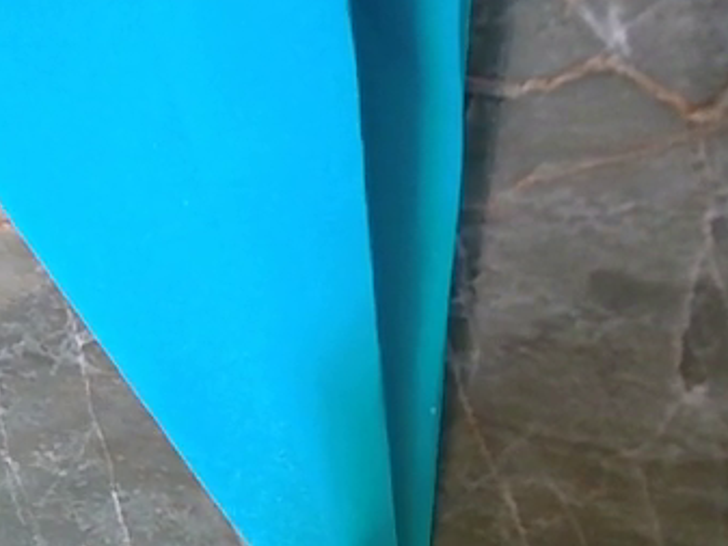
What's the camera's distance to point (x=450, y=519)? I'd estimate 8.6 centimetres.
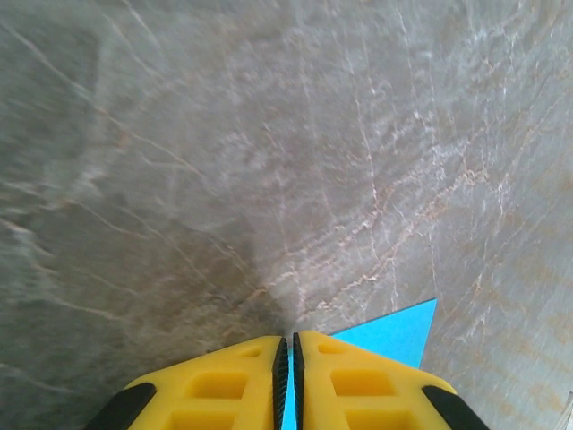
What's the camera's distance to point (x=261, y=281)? I'd estimate 8.3 centimetres.
